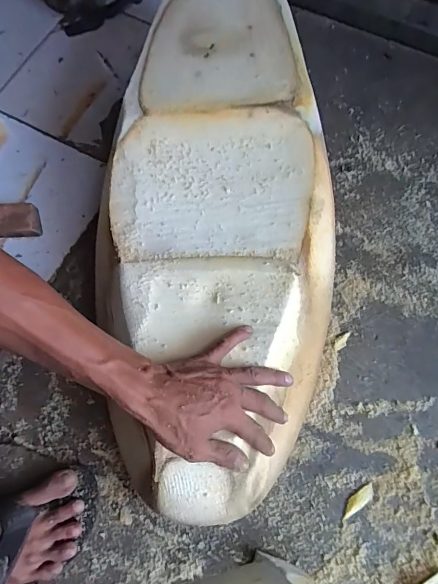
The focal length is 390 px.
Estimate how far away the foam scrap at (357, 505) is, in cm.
51.5
